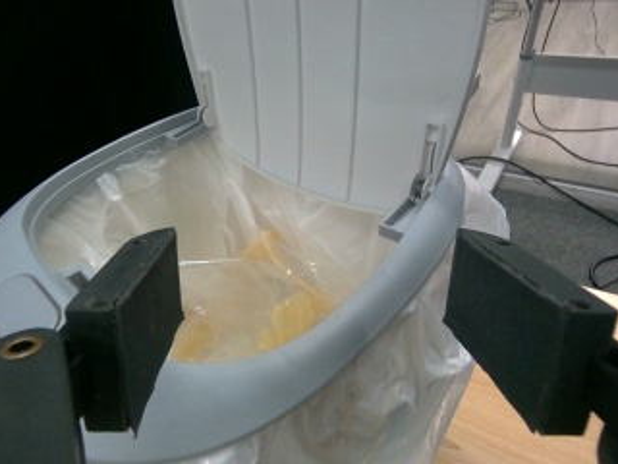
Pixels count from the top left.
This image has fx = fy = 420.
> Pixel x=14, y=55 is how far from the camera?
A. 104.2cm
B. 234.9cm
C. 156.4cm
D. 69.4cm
A. 104.2cm
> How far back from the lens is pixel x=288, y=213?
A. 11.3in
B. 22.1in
A. 11.3in
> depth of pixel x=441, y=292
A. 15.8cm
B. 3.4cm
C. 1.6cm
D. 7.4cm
A. 15.8cm
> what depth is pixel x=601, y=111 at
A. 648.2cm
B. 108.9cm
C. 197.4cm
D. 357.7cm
C. 197.4cm
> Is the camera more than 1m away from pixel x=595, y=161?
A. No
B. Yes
B. Yes
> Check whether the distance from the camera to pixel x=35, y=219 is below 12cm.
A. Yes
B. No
B. No
